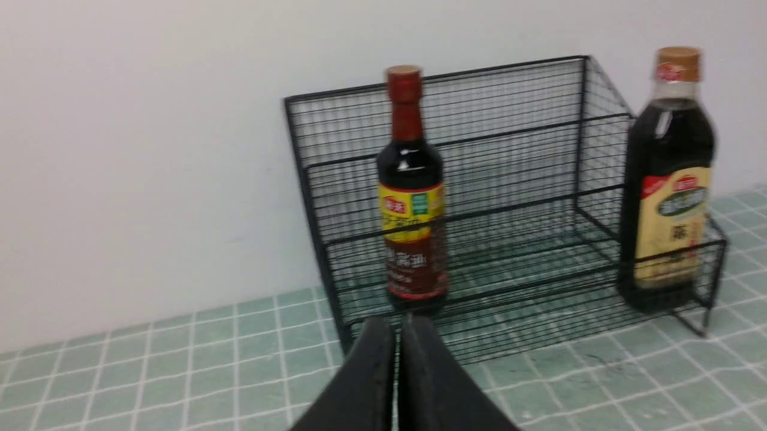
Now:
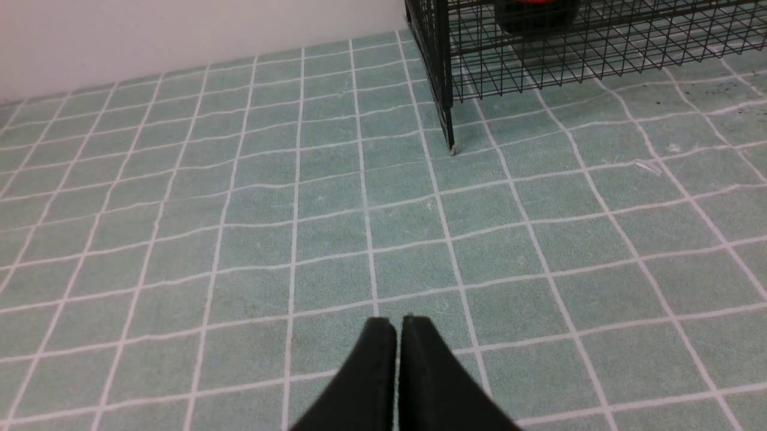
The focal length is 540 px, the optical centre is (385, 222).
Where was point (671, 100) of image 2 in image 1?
[521, 368]
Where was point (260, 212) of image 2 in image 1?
out of view
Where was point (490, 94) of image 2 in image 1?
hidden
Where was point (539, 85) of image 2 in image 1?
hidden
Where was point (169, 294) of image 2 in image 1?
out of view
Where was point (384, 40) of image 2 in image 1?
[303, 297]
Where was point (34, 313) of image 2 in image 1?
out of view
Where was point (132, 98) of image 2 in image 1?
[79, 361]
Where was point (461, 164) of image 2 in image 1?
out of view
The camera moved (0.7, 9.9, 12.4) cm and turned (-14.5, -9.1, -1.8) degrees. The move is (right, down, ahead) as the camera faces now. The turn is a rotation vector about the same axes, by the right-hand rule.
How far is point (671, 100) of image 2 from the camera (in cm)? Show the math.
In image 1: (521, 368)
Lens distortion: small
With the camera's turn undone = (521, 368) rotated by (14.5, 9.1, 1.8) degrees = (607, 237)
Shift in y = 237 - 100 = 137 px
Pixels from centre = 237 - 222 = 15 px
Depth = (focal length * move down - pixels from centre * move ahead) / shift = (540 * 9.9 - 15 * 12.4) / 137 = (5346 - 186) / 137 = 5160 / 137 = 37.7 cm
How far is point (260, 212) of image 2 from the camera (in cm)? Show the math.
In image 1: out of view, so can't triangulate
Estimated depth ≈ 35.3 cm
